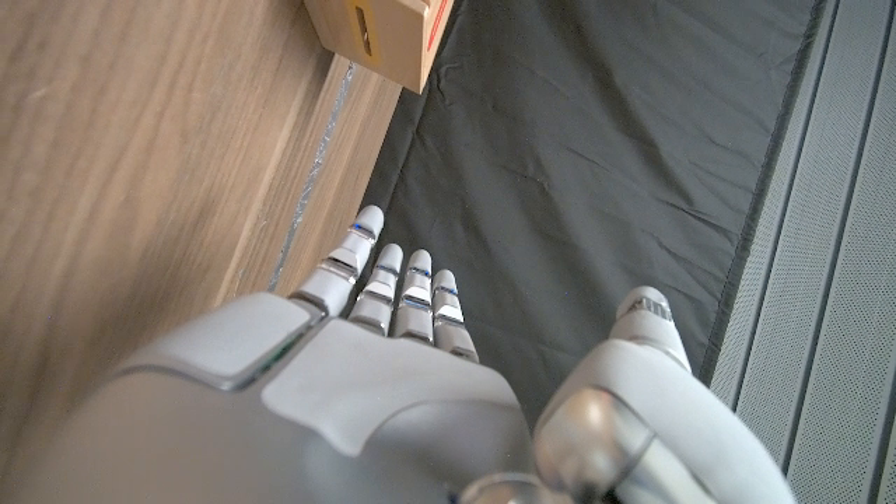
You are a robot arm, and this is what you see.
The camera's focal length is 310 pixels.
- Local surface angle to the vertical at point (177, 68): 90 deg
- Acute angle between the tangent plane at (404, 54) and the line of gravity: 1 deg
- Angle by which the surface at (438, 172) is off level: 89 deg
